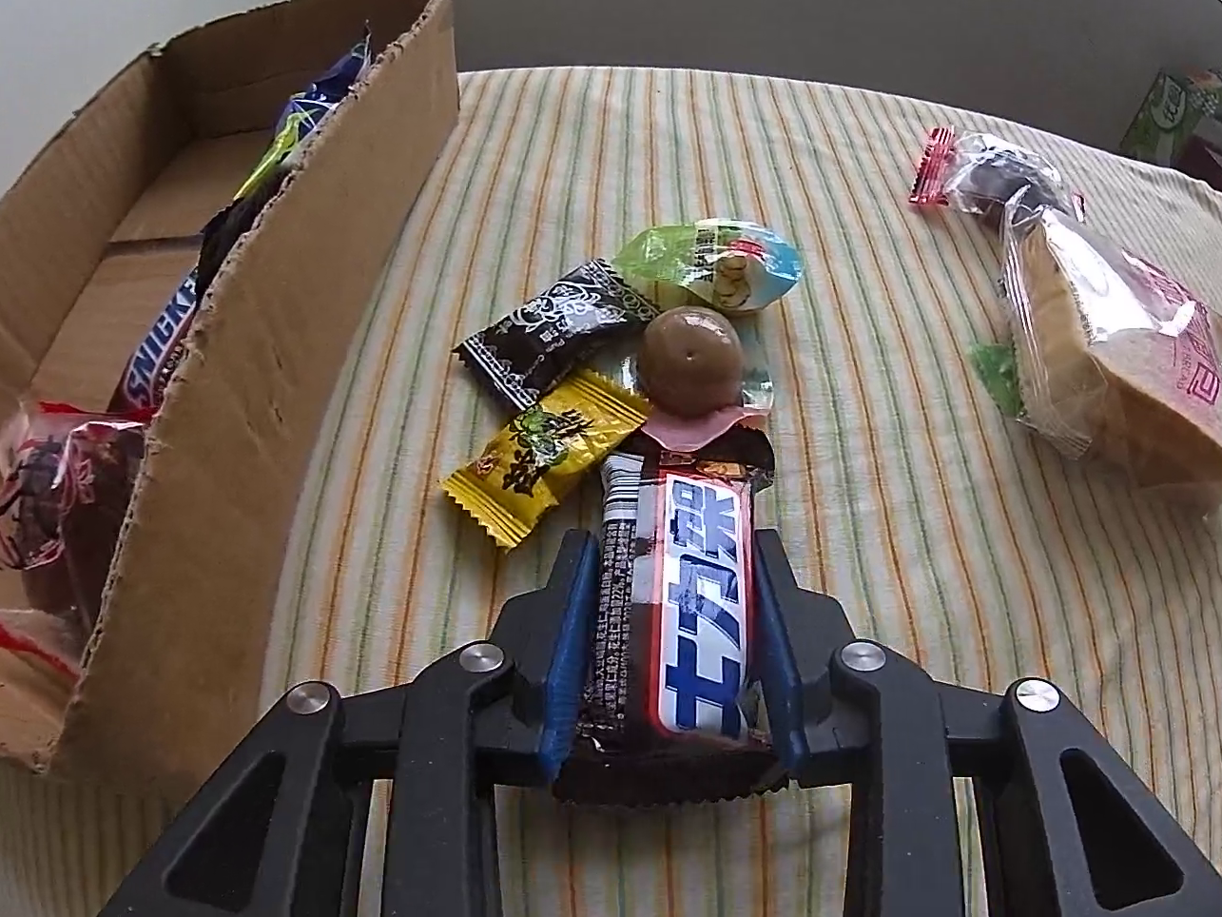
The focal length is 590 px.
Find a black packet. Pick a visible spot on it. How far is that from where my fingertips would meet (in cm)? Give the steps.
Where the fingertips would meet: at (670, 546), depth ≈ 13.1 cm
Black packet: at (553, 326), depth ≈ 14.3 cm
Forward = object depth - fingertip depth = 14.3 - 13.1 = 1.2 cm
Right of the fingertips ≈ -2.9 cm
Down from the fingertips ≈ -5.2 cm
Straight-line distance = √(forward² + right² + down²) = √(1.2² + (-2.9)² + (-5.2)²) = 6.1 cm
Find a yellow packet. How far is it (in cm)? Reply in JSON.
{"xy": [546, 453], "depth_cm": 12.7}
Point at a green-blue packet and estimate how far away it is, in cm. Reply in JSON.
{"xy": [710, 264], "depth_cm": 14.8}
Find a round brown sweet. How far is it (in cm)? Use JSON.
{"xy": [690, 355], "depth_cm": 13.6}
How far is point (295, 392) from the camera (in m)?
0.111
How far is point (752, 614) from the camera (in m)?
0.096
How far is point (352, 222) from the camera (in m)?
0.128
